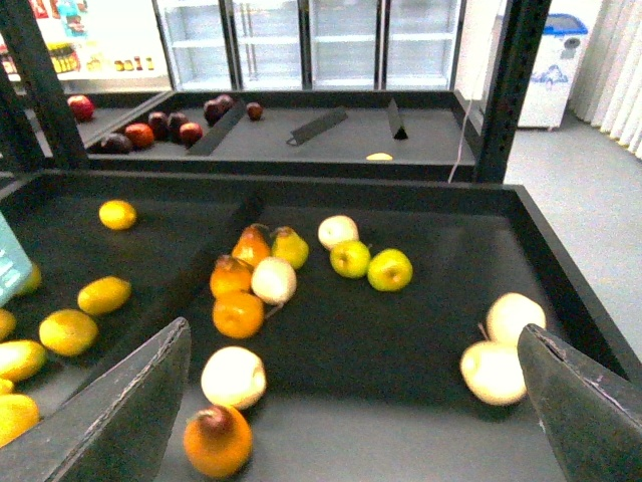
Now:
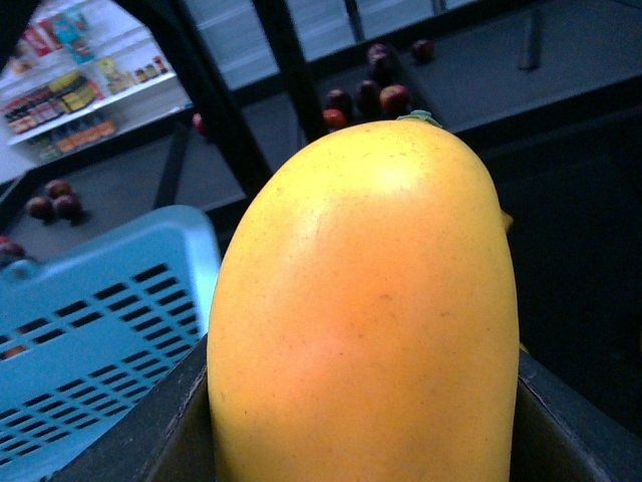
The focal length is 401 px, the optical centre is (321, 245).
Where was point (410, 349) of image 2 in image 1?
out of view
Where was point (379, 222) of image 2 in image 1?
out of view
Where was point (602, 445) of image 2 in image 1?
on the gripper
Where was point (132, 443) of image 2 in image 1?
on the gripper
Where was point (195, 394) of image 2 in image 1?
on the gripper
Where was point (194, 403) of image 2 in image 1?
on the gripper
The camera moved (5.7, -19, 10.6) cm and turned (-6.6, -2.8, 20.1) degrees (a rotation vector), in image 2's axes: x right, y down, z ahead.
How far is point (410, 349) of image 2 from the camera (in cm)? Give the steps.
In image 1: out of view, so can't triangulate
Estimated depth ≈ 6.0 cm
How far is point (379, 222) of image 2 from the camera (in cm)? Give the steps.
In image 1: out of view, so can't triangulate
Estimated depth ≈ 6.4 cm
